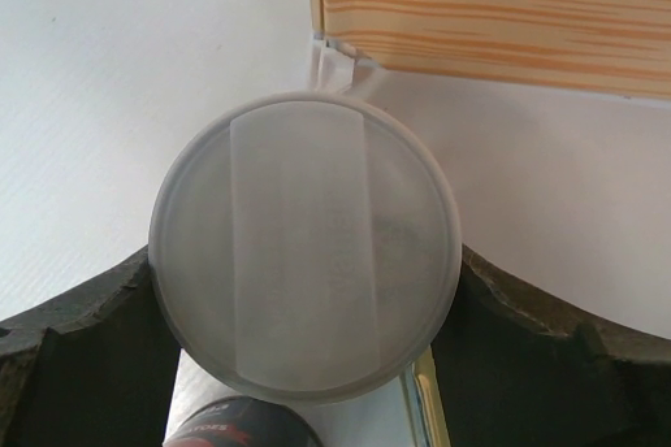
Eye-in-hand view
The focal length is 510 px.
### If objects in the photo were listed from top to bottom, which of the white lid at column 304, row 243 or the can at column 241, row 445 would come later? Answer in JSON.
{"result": "the can"}

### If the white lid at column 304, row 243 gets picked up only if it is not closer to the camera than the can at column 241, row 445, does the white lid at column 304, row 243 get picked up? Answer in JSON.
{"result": "no"}

